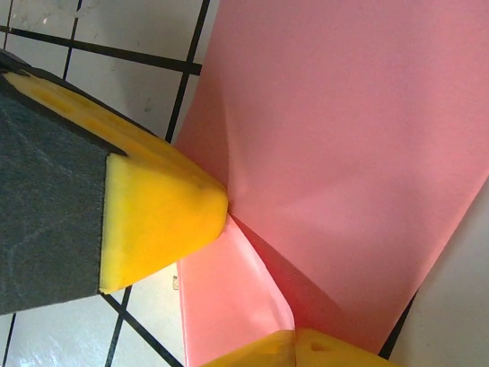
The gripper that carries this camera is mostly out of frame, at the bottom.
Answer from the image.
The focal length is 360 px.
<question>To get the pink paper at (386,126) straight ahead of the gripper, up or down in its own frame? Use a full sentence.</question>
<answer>In the tool frame, the vertical direction toward the pink paper at (386,126) is up.</answer>
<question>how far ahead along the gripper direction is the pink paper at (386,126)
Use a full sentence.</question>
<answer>The forward offset of the pink paper at (386,126) from the gripper's fingertips along the gripper's pointing direction is 2 centimeters.</answer>
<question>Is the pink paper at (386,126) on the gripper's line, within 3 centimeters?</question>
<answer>No</answer>
